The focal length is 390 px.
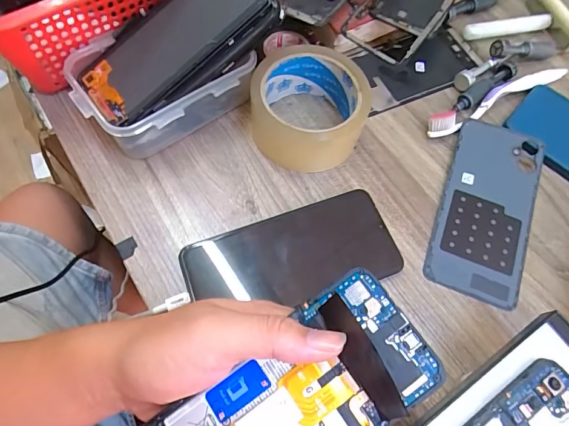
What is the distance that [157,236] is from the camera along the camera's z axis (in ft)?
1.01

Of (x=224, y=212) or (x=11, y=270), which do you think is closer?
(x=224, y=212)

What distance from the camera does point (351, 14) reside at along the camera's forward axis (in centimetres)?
36.0

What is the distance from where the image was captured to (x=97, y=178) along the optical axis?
32.5 centimetres

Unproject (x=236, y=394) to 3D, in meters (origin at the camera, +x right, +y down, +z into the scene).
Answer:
(-0.026, 0.097, 0.208)

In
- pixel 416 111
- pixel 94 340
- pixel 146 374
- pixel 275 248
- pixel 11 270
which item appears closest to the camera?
pixel 146 374

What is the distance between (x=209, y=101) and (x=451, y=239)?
0.773 ft

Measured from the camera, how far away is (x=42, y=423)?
25.5cm

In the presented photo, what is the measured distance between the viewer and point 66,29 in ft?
1.00

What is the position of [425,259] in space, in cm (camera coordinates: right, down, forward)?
(11.3, 3.8, 31.2)

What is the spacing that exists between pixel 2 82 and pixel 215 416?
1399 millimetres

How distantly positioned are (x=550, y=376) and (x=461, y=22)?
353mm

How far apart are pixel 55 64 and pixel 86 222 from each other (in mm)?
327

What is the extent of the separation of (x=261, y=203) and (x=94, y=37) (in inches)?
7.73

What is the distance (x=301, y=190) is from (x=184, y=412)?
0.19 m

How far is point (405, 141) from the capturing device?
1.173 ft

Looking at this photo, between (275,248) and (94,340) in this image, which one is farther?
(275,248)

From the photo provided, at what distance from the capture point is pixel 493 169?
34.3 cm

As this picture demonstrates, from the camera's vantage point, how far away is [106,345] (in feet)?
0.75

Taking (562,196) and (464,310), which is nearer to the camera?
(464,310)

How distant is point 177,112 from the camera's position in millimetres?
298

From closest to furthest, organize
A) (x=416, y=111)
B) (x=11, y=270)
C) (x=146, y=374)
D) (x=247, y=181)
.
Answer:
(x=146, y=374)
(x=247, y=181)
(x=416, y=111)
(x=11, y=270)

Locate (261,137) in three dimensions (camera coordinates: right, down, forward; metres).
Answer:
(-0.021, -0.069, 0.354)
